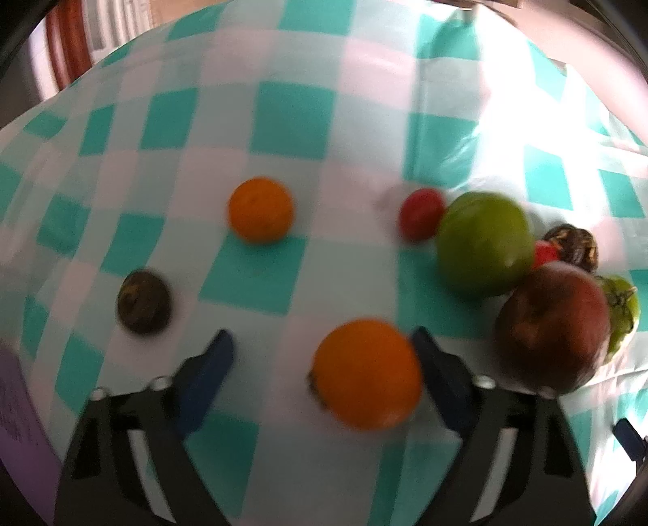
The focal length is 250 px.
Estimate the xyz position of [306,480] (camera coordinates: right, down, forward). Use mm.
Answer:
(-7, 93, 79)

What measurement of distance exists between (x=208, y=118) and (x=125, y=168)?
0.292 feet

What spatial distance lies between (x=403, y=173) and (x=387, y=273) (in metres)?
0.071

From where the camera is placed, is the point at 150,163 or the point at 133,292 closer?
the point at 133,292

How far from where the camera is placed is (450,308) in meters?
0.125

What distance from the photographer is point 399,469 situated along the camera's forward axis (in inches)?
3.15

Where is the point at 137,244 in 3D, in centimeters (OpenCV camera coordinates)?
(-13.8, -1.8, 14.9)

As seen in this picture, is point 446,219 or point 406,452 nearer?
point 406,452

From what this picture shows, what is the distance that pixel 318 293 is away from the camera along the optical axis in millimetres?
133

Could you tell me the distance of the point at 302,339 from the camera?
0.118 metres

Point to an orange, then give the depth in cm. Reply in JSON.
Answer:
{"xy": [367, 374], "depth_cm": 7.5}

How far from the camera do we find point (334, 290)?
13.3 cm

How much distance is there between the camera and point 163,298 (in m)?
0.115

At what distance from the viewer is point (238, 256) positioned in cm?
14.6

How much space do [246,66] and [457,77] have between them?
0.503 ft

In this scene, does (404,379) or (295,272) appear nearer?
(404,379)

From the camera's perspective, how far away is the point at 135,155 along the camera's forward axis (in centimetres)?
14.8

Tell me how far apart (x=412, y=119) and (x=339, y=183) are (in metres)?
0.072
